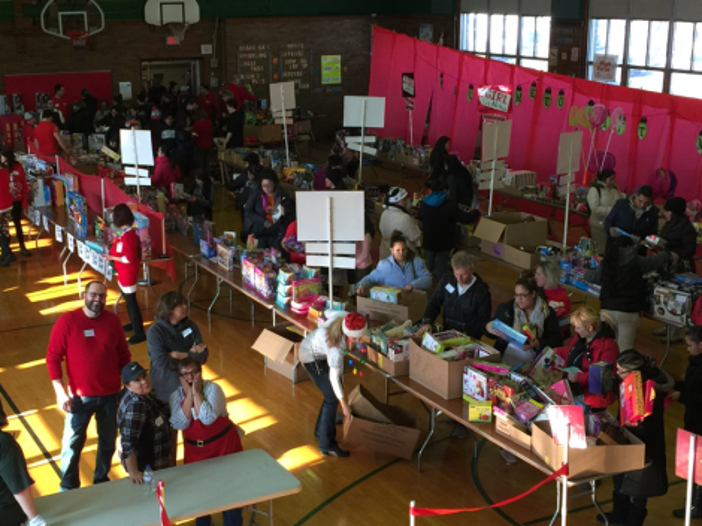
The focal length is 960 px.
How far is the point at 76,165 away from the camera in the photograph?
1529 cm

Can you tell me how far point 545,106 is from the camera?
1620cm

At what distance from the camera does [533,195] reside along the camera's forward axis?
14.0 m

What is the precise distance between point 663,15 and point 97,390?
14.2 m

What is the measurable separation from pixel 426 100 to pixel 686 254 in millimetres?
10531

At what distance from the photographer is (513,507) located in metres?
7.12

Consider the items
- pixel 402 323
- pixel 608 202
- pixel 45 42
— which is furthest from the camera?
pixel 45 42

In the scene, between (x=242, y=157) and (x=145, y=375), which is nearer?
(x=145, y=375)

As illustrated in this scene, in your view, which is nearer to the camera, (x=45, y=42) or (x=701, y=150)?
(x=701, y=150)

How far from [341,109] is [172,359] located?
18.9 meters

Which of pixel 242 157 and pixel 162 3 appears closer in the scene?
pixel 242 157

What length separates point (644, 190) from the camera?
408 inches

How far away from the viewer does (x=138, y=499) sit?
579 cm

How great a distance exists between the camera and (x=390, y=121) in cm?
2120

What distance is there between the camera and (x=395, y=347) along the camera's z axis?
24.8ft

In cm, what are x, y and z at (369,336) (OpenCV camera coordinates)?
(15, 61, 785)

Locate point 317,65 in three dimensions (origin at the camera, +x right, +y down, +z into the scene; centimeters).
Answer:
(-88, -512, 2494)

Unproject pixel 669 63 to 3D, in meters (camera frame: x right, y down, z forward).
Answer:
(5.76, -3.60, 17.57)

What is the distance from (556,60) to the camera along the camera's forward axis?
1988cm

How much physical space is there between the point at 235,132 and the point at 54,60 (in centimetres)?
582

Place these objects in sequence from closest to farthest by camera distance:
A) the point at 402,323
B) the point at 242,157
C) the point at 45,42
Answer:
the point at 402,323 < the point at 242,157 < the point at 45,42

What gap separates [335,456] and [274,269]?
2432 mm

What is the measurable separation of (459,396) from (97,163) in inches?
381
